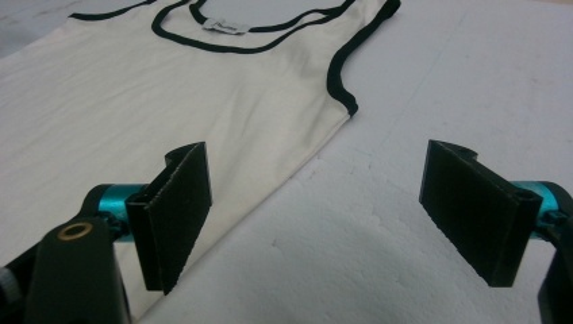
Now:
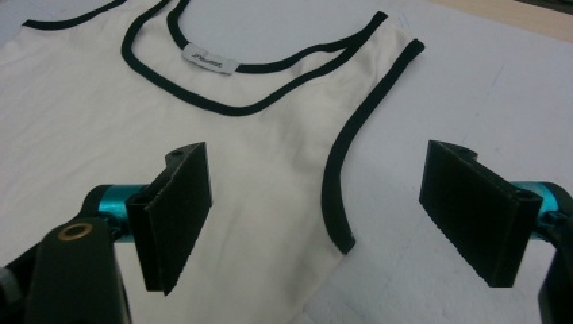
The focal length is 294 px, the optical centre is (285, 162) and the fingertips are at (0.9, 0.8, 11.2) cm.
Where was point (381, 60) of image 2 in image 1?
[367, 11]
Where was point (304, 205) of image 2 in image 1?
[313, 94]
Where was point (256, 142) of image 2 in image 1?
[269, 66]
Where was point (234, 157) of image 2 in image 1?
[251, 75]
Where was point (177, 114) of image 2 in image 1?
[201, 57]
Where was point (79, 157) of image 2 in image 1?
[118, 87]
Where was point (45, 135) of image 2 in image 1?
[88, 78]
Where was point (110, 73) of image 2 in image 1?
[142, 40]
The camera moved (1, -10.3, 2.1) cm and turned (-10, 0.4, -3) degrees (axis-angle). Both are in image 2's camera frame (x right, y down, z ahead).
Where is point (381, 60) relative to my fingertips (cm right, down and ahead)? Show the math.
In image 1: (367, 11)
Lens distortion: small
With the camera's turn undone = (367, 11) rotated by (10, -0.4, 3) degrees = (384, -55)
Parallax in y = -55 - 60 = -115 px
Pixels from centre = -55 - 162 = -217 px
Depth = (focal length × move down - pixels from centre × move ahead) / parallax = (294 × (-10.3) - (-217) × 2.1) / (-115) = (-3028.2 - (-455.7)) / (-115) = -2572.5 / (-115) = 22.4 cm
Right of the camera = (x - centre x) × depth / focal length = (381 - 285) × 22.4 / 294 = 7.3 cm
Down from the camera = (y - centre y) × depth / focal length = (60 - 162) × 22.4 / 294 = -7.8 cm
Offset = (right, down, depth) - fingertips = (7.3, -7.8, 22.4) - (0.9, 0.8, 11.2) = (6.4, -8.6, 11.2) cm
If I closed now, would that point be between the fingertips? no
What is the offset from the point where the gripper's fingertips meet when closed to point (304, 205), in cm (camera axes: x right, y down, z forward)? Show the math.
In image 1: (313, 94)
Lens distortion: small
With the camera's turn undone = (313, 94) rotated by (10, -0.4, 3) degrees = (318, 39)
Parallax in y = 39 - 205 = -166 px
Pixels from centre = 39 - 162 = -123 px
Depth = (focal length × move down - pixels from centre × move ahead) / parallax = (294 × (-10.3) - (-123) × 2.1) / (-166) = (-3028.2 - (-258.3)) / (-166) = -2769.9 / (-166) = 16.7 cm
Right of the camera = (x - centre x) × depth / focal length = (304 - 285) × 16.7 / 294 = 1.1 cm
Down from the camera = (y - centre y) × depth / focal length = (205 - 162) × 16.7 / 294 = 2.4 cm
Offset = (right, down, depth) - fingertips = (1.1, 2.4, 16.7) - (0.9, 0.8, 11.2) = (0.2, 1.6, 5.5) cm
If I closed now, would that point be between the fingertips? no
